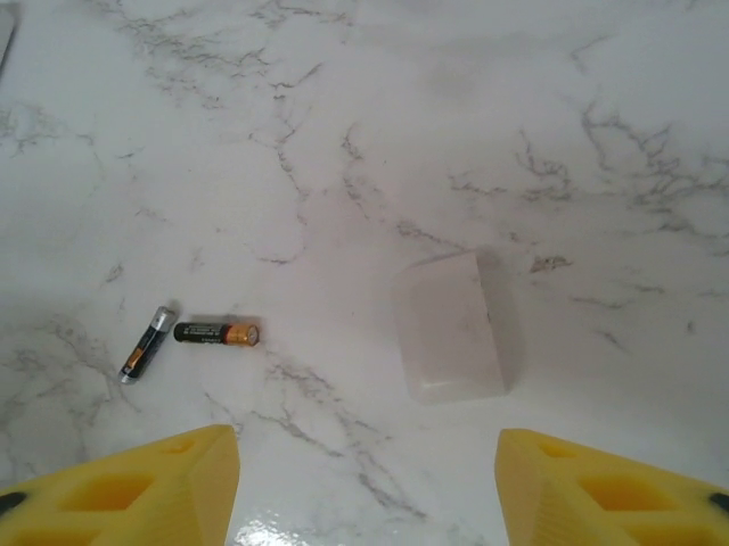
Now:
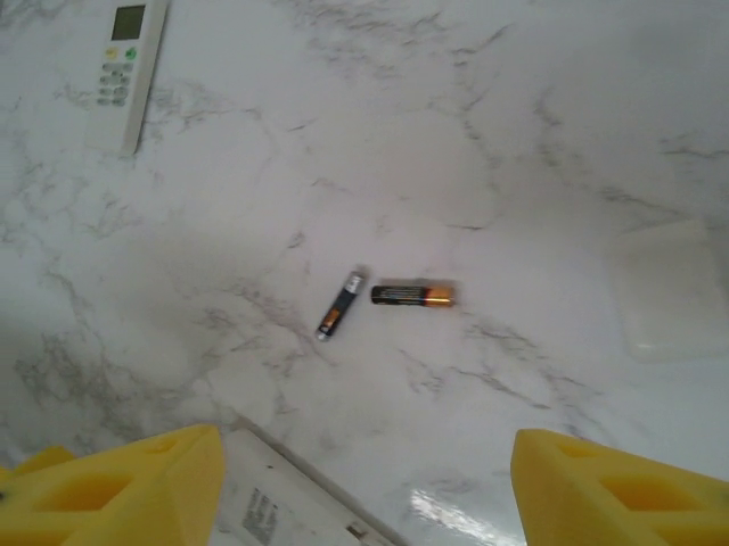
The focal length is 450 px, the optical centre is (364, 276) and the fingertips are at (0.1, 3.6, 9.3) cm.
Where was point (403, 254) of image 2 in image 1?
[214, 288]
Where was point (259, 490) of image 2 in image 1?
out of view
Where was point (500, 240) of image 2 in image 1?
[305, 274]
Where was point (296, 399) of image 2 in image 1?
[98, 452]
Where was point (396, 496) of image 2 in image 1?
out of view
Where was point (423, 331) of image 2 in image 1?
[227, 372]
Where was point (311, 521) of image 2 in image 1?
out of view
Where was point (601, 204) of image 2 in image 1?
[396, 238]
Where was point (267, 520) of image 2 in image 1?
out of view
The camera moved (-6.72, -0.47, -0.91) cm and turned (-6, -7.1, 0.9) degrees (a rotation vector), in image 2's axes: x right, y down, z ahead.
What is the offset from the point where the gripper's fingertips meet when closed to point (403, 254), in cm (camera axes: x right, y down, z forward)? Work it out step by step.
Match in image 1: (214, 288)
Lens distortion: small
Corrected for the turn = (214, 288) rotated by (6, 7.1, -0.9) degrees = (273, 243)
Shift in x = 273 − 403 = -130 px
Pixels from centre = 273 − 364 = -91 px
Depth = (focal length × move right − pixels from centre × move ahead) / shift = (450 × (-6.72) − (-91) × (-0.91)) / (-130) = (-3024 − 82.81) / (-130) = -3106.81 / (-130) = 23.9 cm
Right of the camera = (x − centre x) × depth / focal length = (403 − 364) × 23.9 / 450 = 2.1 cm
Down from the camera = (y − centre y) × depth / focal length = (254 − 276) × 23.9 / 450 = -1.2 cm
Offset = (right, down, depth) − fingertips = (2.1, -1.2, 23.9) − (0.1, 3.6, 9.3) = (2.0, -4.8, 14.6) cm
Between the fingers? no
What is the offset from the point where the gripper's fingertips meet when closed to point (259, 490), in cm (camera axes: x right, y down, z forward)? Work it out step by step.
Match in image 1: out of view, so can't triangulate
Estimated depth ≈ 24.9 cm
Right of the camera ≈ -5.9 cm
Down from the camera ≈ 12.0 cm
Offset = (right, down, depth) − fingertips = (-5.9, 12.0, 24.9) − (0.1, 3.6, 9.3) = (-6.0, 8.4, 15.6) cm
Between the fingers? no
